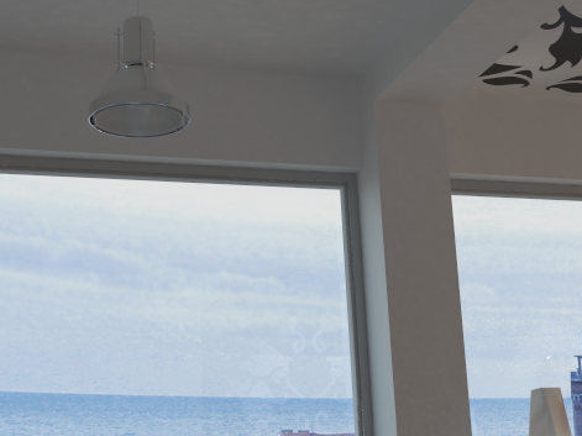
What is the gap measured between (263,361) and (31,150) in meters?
1.53

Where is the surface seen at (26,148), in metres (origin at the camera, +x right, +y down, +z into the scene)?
(-1.27, -0.33, 5.28)

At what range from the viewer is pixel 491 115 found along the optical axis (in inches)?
241

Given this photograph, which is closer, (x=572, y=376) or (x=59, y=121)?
(x=59, y=121)

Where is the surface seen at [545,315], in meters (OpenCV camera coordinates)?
(1.41, 0.54, 6.04)

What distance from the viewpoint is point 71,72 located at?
5449 mm

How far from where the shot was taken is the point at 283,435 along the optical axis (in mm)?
5405

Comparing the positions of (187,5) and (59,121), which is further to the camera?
(59,121)

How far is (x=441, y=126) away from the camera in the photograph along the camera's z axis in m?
5.78

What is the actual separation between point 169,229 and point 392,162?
118 centimetres

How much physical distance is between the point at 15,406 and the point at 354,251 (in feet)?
6.18

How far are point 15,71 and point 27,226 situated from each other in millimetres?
761

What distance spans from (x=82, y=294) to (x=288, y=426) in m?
1.21

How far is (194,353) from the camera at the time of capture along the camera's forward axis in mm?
5383

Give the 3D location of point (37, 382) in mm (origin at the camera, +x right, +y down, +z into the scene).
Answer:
(-1184, 769, 5121)

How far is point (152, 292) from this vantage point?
5406 millimetres

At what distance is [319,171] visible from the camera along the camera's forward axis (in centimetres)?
582

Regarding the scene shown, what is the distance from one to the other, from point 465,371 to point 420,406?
0.31m

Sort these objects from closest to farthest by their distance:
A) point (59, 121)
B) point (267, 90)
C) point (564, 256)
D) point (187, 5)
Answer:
point (187, 5), point (59, 121), point (267, 90), point (564, 256)

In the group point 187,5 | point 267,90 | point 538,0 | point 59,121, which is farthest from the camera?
point 267,90

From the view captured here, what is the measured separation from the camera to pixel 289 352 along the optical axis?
5.53m

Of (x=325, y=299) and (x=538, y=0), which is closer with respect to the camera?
(x=538, y=0)

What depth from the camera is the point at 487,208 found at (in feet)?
20.0
